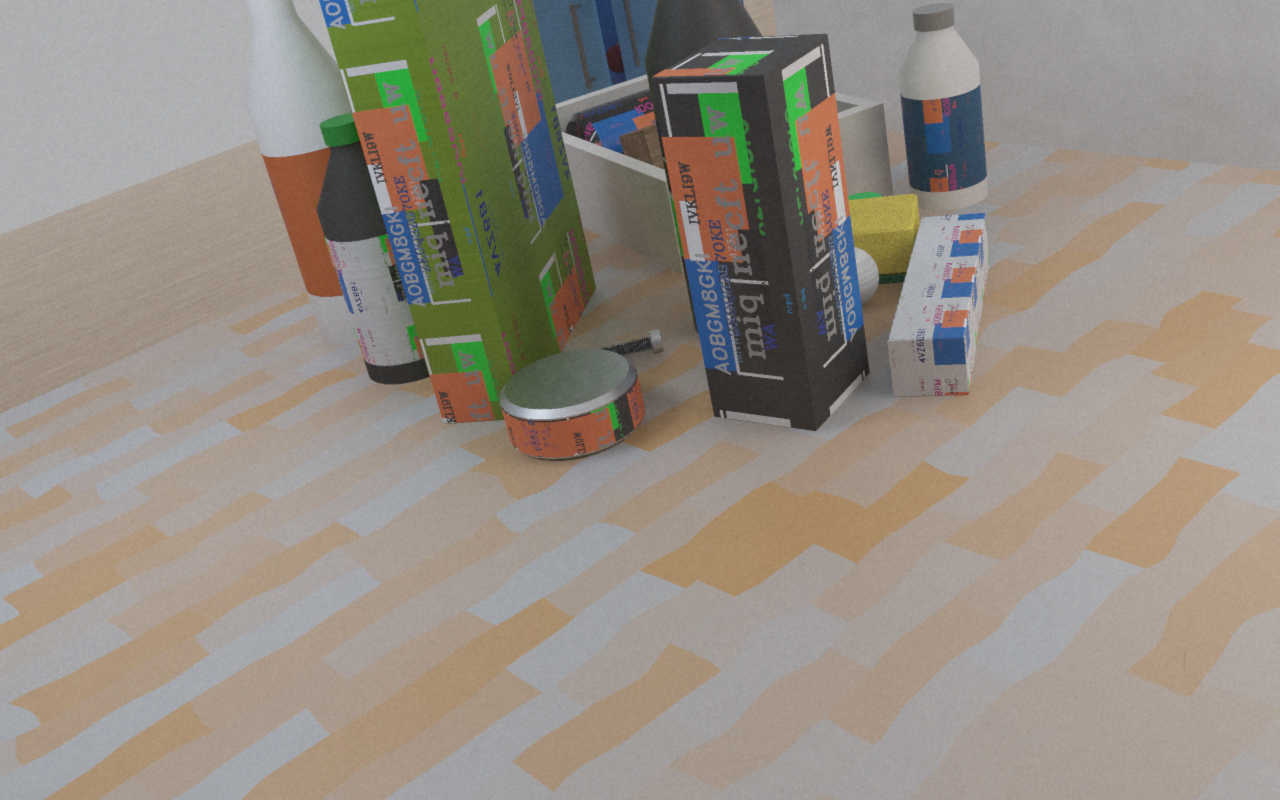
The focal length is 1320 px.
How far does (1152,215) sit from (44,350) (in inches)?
135.38

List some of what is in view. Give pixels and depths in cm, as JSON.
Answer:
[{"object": "bottle", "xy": [942, 114], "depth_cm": 98.3}, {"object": "box", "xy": [765, 226], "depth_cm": 70.7}]

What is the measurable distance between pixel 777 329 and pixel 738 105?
12.8 cm

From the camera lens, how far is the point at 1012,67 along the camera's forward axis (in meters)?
1.297

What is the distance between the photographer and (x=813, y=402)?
0.749 m

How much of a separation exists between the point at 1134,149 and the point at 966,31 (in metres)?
0.206

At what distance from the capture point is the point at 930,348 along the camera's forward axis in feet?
2.468

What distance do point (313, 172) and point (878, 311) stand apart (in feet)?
1.346

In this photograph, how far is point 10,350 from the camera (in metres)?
3.765

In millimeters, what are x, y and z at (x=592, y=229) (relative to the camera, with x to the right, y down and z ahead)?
(-41, -145, 1129)

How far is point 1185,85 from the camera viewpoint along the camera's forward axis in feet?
3.852

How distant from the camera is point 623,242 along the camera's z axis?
3.546 feet

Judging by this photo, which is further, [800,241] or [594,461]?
[594,461]

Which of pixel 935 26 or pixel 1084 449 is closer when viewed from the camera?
pixel 1084 449

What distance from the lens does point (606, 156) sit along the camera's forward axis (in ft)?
3.458

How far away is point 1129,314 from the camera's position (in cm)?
81.1

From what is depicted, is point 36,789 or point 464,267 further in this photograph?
point 464,267

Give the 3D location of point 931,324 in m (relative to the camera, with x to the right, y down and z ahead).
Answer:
(0.168, -0.044, 0.764)
